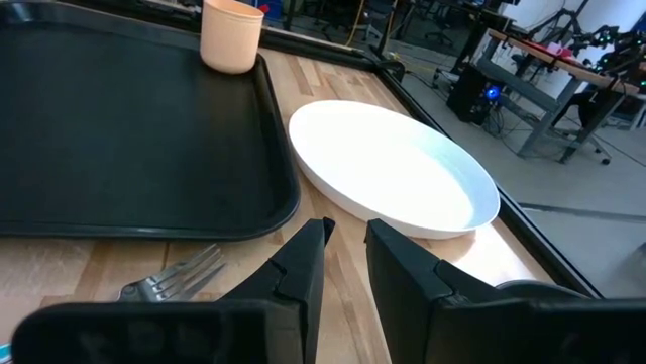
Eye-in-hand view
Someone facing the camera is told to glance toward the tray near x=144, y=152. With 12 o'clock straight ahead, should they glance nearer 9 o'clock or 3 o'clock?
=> 3 o'clock
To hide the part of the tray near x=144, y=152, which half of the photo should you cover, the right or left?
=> left
